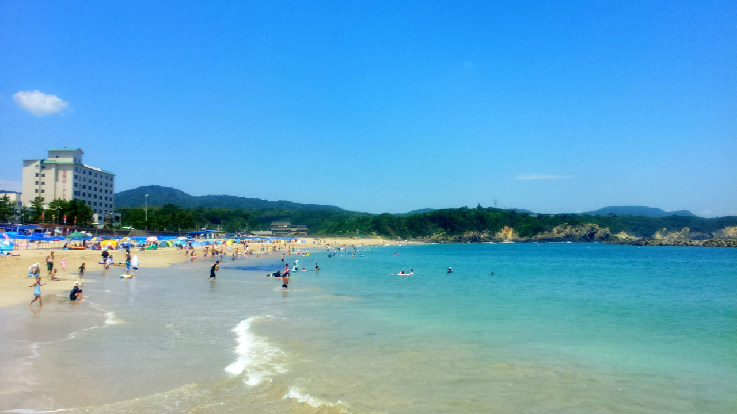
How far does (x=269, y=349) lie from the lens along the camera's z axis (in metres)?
10.6

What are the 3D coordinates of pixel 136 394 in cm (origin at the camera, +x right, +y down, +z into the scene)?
(-411, 332, 738)

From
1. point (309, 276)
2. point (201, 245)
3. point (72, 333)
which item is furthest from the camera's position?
point (201, 245)

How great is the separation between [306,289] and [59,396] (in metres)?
16.4

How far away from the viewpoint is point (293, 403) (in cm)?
724

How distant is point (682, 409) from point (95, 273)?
3043cm

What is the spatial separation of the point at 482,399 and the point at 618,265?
51.2 m

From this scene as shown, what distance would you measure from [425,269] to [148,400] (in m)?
37.3

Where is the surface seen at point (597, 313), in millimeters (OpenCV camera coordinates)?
(9762, 4555, 17797)

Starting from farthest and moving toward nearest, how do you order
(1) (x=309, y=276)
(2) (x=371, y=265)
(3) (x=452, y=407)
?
(2) (x=371, y=265), (1) (x=309, y=276), (3) (x=452, y=407)

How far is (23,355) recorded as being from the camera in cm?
912

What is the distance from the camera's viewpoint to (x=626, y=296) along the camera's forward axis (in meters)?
23.7

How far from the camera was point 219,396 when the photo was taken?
24.4 ft

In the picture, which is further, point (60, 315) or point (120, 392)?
point (60, 315)

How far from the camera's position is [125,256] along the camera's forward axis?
3916cm

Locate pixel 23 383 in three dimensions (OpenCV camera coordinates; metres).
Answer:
(-6.20, 3.19, 7.51)

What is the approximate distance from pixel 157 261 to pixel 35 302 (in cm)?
2546

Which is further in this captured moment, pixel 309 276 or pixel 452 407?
pixel 309 276

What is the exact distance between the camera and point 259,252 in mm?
66812

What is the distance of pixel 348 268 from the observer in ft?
135

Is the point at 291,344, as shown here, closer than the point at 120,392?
No

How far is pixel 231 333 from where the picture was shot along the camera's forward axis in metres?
12.1

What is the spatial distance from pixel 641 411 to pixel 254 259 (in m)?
49.8
